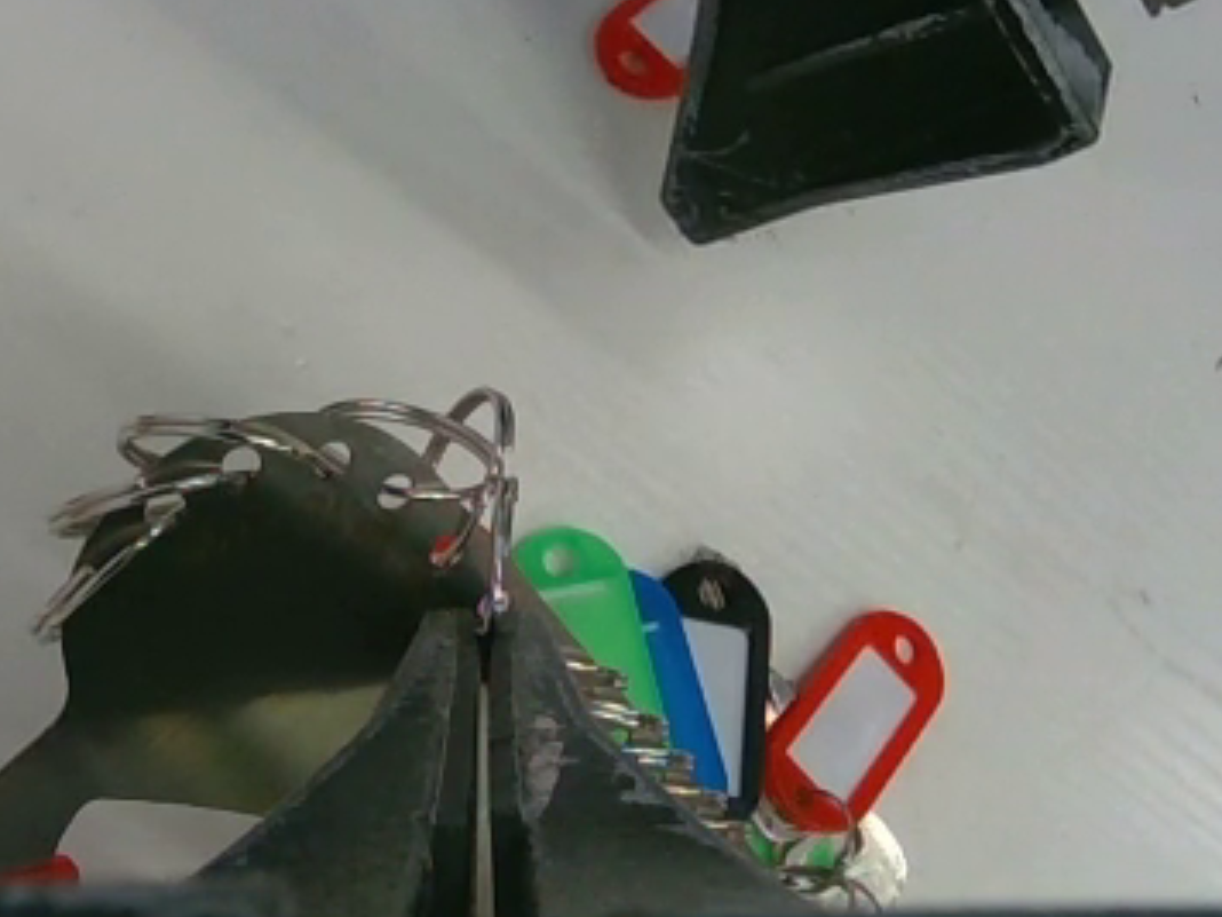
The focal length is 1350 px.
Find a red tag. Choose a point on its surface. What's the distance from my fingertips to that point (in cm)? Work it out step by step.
Where the fingertips would meet: at (484, 637), depth ≈ 14.9 cm
Red tag: at (852, 722), depth ≈ 24.3 cm
Ahead = object depth - fingertip depth = 24.3 - 14.9 = 9.4 cm
Right of the fingertips ≈ 6.6 cm
Down from the fingertips ≈ 2.8 cm
Total distance = √(ahead² + right² + down²) = √(9.4² + 6.6² + 2.8²) = 11.8 cm
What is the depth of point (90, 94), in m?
0.230
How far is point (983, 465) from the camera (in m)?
0.269
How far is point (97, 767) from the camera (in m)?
0.199
